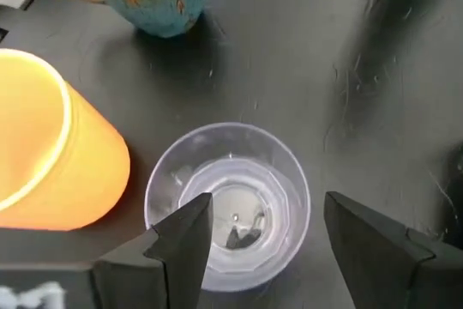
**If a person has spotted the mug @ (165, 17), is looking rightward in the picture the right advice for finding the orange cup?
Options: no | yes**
no

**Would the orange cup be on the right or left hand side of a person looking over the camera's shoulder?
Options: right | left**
left

